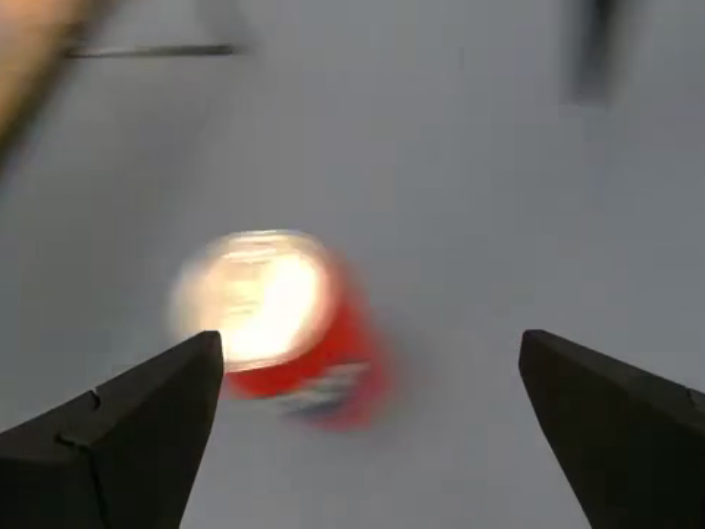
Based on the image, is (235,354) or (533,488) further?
(533,488)

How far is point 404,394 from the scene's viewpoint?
274 millimetres

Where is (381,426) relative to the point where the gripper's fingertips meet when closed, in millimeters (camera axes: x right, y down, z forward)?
(12, 72, 159)

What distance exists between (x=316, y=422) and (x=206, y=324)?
0.128 m

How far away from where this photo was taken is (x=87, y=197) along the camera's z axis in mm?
397

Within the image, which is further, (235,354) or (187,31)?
(187,31)

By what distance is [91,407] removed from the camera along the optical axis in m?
0.066

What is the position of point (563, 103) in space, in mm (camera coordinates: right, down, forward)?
(146, -112, 339)

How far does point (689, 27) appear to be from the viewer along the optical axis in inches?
13.57

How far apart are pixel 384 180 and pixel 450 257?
0.254ft

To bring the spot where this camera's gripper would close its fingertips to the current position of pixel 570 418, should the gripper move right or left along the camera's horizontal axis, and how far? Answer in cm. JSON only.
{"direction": "right", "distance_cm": 3.6}

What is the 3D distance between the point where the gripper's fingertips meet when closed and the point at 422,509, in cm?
17.6

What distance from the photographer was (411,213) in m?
0.326

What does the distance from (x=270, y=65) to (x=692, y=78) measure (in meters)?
0.315

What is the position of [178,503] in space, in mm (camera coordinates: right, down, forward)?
(-31, 43, 83)

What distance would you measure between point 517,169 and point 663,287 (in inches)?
4.39

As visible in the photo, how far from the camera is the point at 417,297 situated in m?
0.299

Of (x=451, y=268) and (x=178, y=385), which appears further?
(x=451, y=268)

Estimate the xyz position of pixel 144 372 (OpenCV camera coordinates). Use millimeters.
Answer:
(-36, 19, 80)

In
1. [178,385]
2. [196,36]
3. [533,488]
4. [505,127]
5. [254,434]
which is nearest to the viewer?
[178,385]

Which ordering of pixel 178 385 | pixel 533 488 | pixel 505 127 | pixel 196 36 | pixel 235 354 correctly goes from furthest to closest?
pixel 196 36
pixel 505 127
pixel 533 488
pixel 235 354
pixel 178 385

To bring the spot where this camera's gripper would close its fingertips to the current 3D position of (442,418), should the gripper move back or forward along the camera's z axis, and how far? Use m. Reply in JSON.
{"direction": "forward", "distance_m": 0.155}

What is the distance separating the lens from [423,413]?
0.267m

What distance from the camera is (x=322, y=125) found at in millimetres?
375

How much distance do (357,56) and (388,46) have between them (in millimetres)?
27

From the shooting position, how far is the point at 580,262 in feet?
0.943
